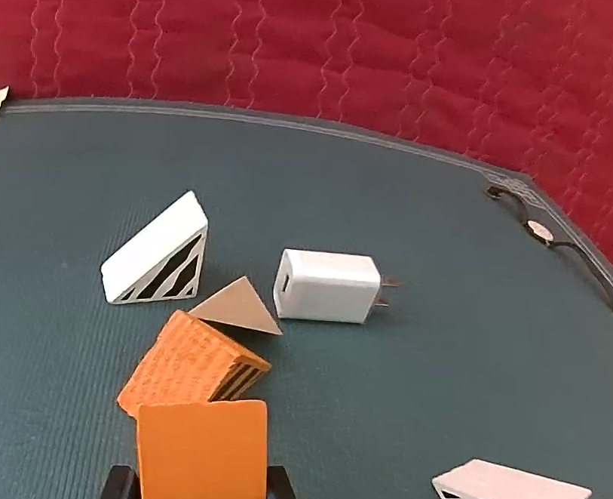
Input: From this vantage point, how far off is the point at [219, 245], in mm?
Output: Its depth is about 252 mm.
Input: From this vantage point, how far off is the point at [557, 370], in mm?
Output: Its depth is about 249 mm.
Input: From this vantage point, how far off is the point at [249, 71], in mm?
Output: Its depth is about 458 mm.
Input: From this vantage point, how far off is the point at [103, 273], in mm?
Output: Its depth is about 204 mm.
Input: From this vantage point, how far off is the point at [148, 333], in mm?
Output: Its depth is about 183 mm.
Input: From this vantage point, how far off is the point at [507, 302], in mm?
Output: Its depth is about 292 mm.
